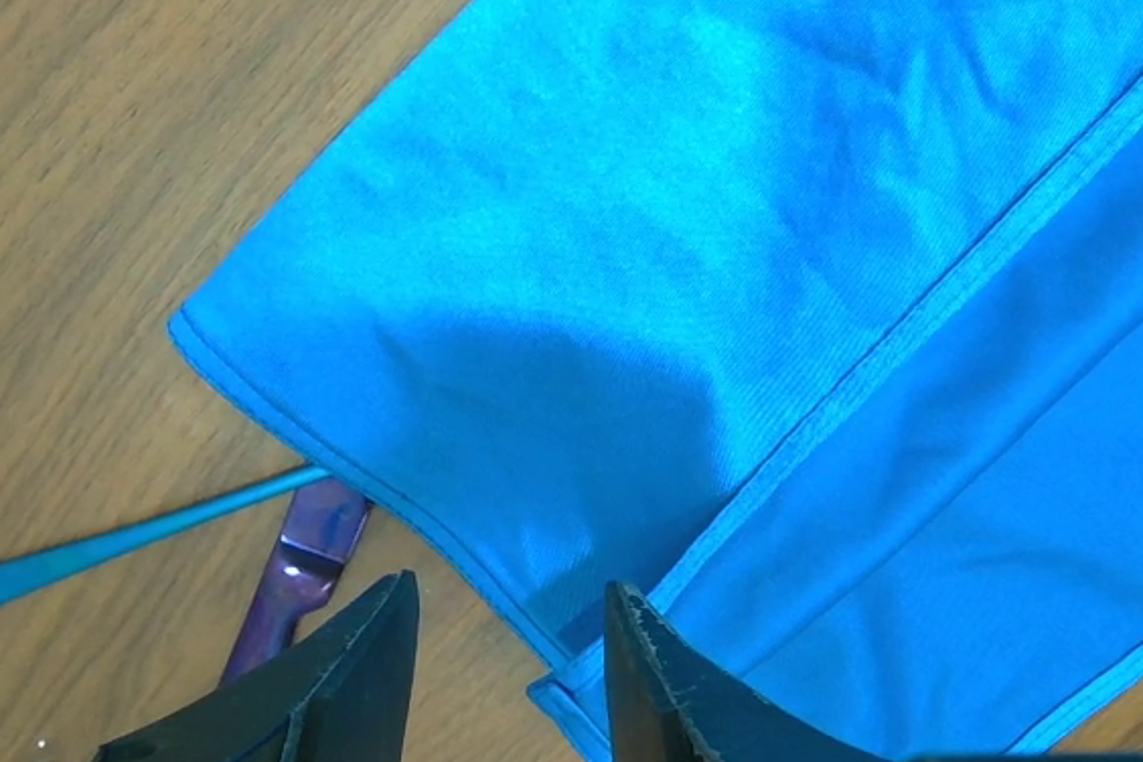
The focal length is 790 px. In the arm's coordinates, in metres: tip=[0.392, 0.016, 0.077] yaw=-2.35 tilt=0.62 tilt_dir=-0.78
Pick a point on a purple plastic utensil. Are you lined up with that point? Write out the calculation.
Purple plastic utensil: pixel (325, 519)
Going straight down, the gripper lands at: (516, 510)
Gap right in the image ~ -0.050 m
Gap up in the image ~ -0.003 m
Image right, in the arm's axes = (cos(yaw), sin(yaw)) = (cos(-2.35), sin(-2.35)) = (-0.703, -0.711)
Image up, in the arm's axes = (-sin(yaw), cos(yaw)) = (0.711, -0.703)
Move = gap right * image right + gap up * image up = -0.050 * (-0.703, -0.711) + (-0.003) * (0.711, -0.703) = (0.033, 0.038) m
Goal = tip + move = (0.392, 0.016) + (0.033, 0.038) = (0.425, 0.054) m
Distance to move = sqrt(0.033**2 + 0.038**2) = 0.050 m
Lined up (within 0.02 m)? 0.050 >= 0.02, so no
